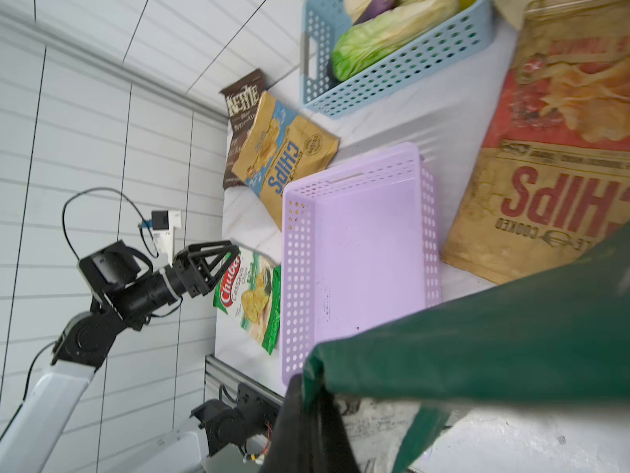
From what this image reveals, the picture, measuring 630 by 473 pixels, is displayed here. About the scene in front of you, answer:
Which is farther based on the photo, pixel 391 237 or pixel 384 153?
pixel 391 237

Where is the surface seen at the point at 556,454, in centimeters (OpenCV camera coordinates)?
(24.8, 20.9, 27.7)

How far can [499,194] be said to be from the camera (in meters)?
0.324

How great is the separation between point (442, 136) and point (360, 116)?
0.536 ft

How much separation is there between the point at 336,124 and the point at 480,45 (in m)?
0.252

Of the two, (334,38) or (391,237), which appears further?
(334,38)

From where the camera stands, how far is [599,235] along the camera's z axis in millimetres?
271

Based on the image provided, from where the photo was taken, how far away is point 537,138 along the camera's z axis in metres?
0.303

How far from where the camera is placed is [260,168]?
680 millimetres

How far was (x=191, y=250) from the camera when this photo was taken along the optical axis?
43.8 centimetres

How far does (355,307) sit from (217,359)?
551mm

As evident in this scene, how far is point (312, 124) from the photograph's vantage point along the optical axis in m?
0.565

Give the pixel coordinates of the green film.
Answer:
[555, 328]

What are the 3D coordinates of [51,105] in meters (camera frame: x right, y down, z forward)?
(-0.610, -0.284, 0.597)

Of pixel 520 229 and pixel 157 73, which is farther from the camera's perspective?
pixel 157 73

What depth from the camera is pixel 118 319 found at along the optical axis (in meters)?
0.392

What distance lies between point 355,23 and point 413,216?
12.49 inches

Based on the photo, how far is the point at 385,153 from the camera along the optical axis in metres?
0.356
